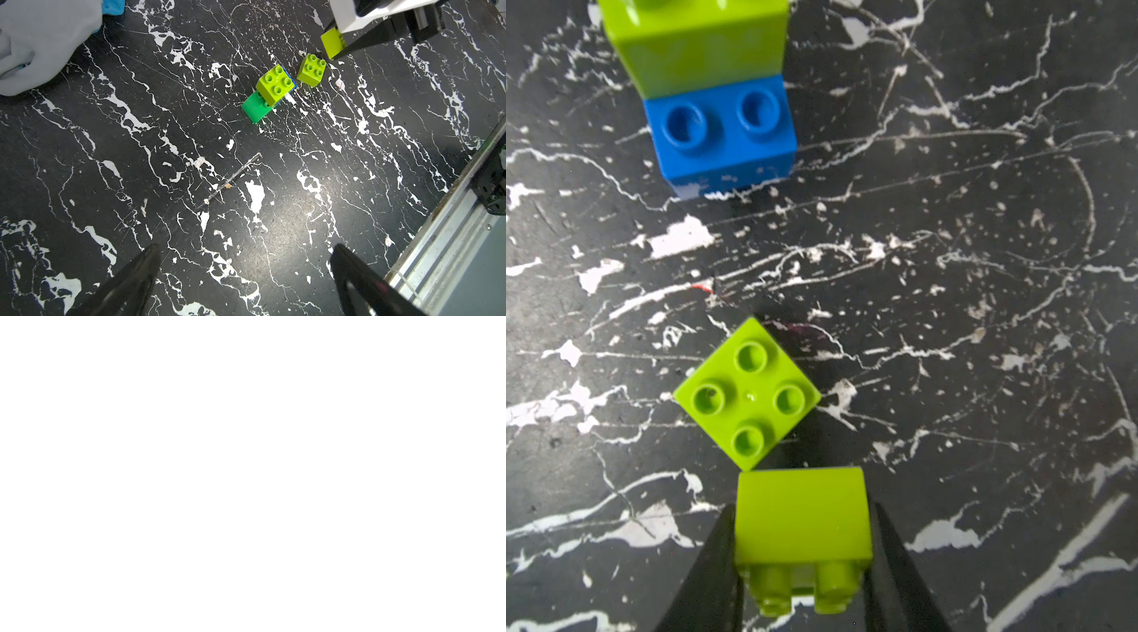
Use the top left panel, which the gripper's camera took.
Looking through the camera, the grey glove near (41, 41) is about 193 mm away.
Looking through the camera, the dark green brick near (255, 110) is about 238 mm away.
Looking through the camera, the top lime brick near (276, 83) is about 203 mm away.
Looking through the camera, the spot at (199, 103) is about 244 mm away.
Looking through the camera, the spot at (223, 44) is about 259 mm away.
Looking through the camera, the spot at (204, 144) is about 239 mm away.
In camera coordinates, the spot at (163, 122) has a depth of 233 mm.
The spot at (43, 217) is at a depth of 199 mm.
